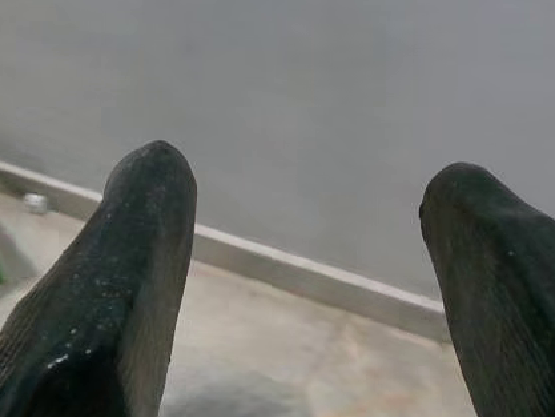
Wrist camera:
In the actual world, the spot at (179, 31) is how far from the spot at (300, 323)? 51.3 centimetres
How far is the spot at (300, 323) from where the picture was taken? 92.6 centimetres
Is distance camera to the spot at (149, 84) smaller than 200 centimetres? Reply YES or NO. YES
